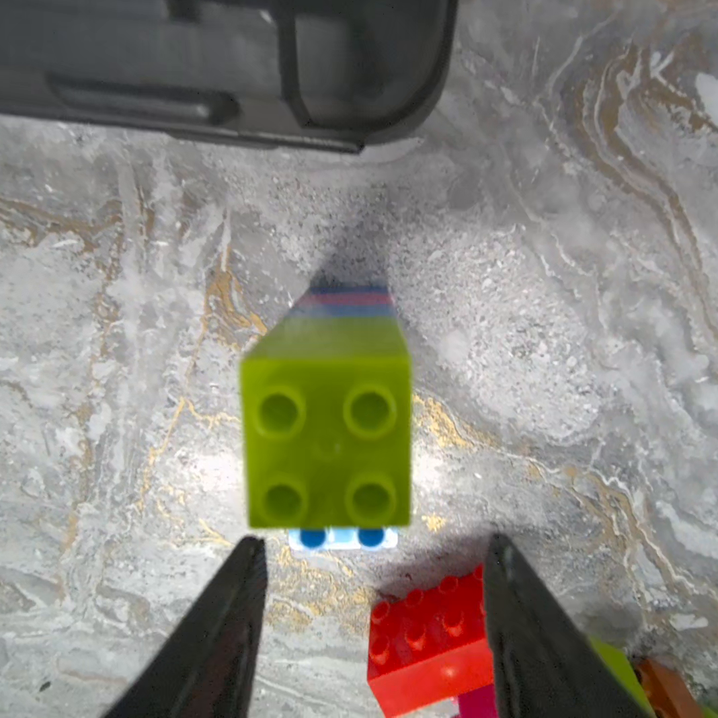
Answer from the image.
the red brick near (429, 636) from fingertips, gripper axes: right by 2.0 cm, down by 10.1 cm, forward by 4.3 cm
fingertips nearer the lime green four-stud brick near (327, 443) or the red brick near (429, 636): the lime green four-stud brick
